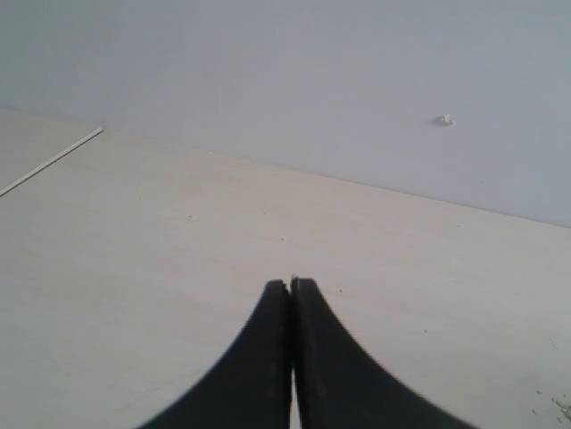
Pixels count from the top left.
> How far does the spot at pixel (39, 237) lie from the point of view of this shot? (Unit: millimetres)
roughly 454 millimetres
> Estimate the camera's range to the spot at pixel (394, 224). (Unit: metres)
roughly 0.600 metres
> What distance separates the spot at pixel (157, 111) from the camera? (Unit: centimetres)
roughly 68.8 centimetres
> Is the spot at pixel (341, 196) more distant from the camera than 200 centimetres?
no
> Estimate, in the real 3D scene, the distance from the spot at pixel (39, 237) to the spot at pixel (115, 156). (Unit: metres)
roughly 0.215 metres
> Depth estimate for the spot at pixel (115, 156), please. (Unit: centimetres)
roughly 64.5 centimetres
